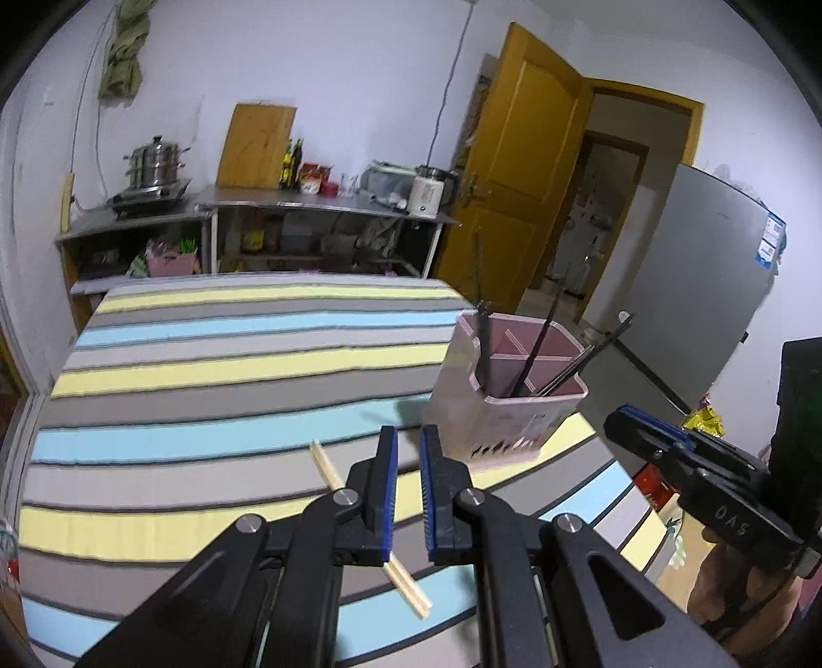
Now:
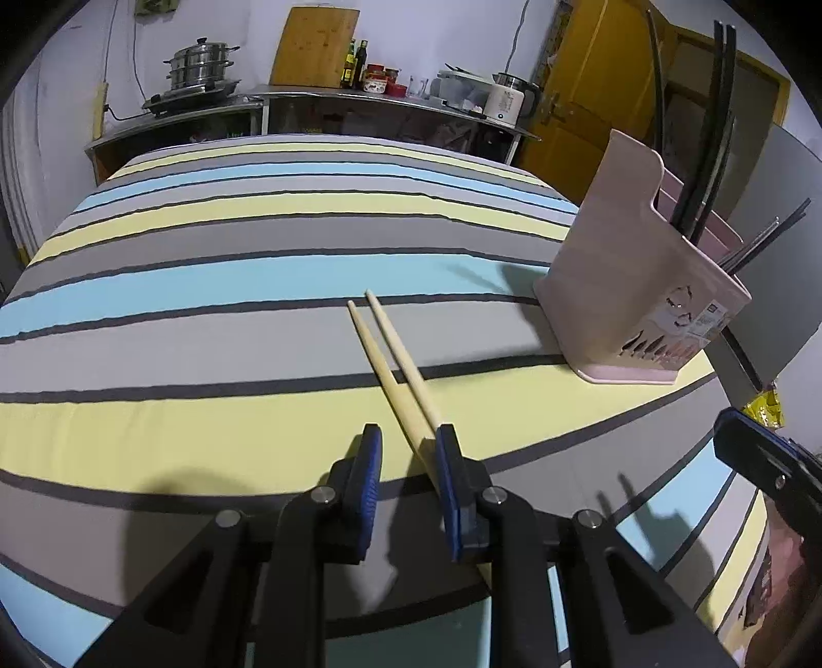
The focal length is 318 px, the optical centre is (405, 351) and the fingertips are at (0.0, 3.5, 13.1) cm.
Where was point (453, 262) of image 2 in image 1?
[362, 409]
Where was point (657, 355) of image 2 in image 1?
[506, 449]
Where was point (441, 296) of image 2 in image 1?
[354, 437]
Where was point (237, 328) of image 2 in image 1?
[215, 472]
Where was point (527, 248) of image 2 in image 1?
[420, 379]
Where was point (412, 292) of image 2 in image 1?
[337, 437]
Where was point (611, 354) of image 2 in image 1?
[464, 458]
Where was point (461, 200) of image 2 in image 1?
[374, 343]
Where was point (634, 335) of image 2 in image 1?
[476, 447]
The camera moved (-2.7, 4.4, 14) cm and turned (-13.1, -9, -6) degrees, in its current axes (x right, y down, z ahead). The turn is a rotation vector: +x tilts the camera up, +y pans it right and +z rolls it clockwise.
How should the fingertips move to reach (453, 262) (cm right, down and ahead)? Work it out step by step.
In image 1: (362, 409)
Lens distortion: too large to triangulate
Estimated depth ≈ 22.0 cm
Right of the camera ≈ 3.5 cm
Down from the camera ≈ -6.4 cm
Offset = (right, down, depth) - fingertips = (3.5, -6.4, 22.0) - (0.0, 3.5, 13.1) = (3.5, -9.9, 8.9) cm
Between the fingers? no
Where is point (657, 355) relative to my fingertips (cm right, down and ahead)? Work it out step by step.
In image 1: (506, 449)
Lens distortion: too large to triangulate
Estimated depth ≈ 16.7 cm
Right of the camera ≈ 17.4 cm
Down from the camera ≈ 0.3 cm
Offset = (right, down, depth) - fingertips = (17.4, 0.3, 16.7) - (0.0, 3.5, 13.1) = (17.4, -3.2, 3.6) cm
Between the fingers? no
